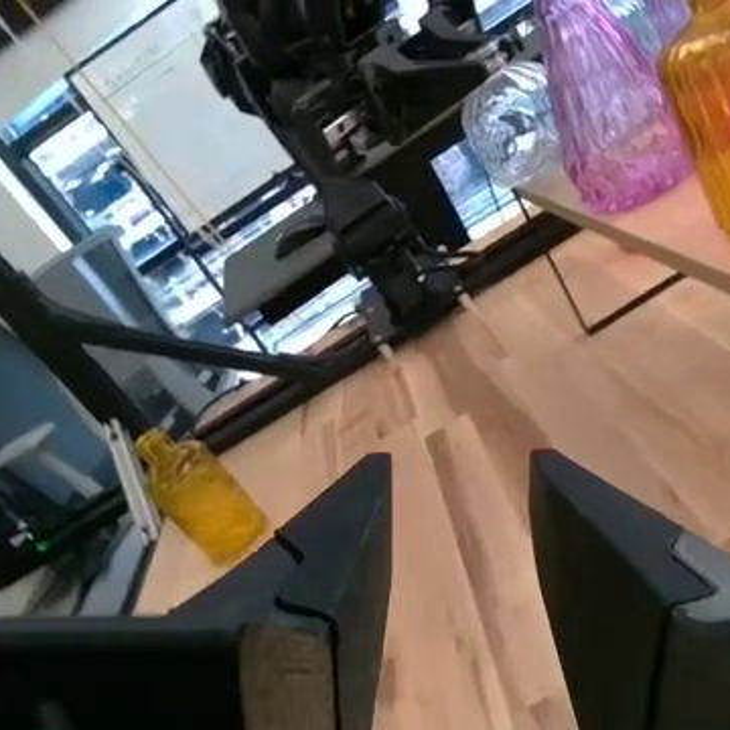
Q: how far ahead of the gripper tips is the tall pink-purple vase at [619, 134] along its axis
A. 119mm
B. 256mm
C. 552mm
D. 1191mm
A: B.
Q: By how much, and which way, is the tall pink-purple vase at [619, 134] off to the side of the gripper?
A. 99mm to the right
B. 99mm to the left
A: A.
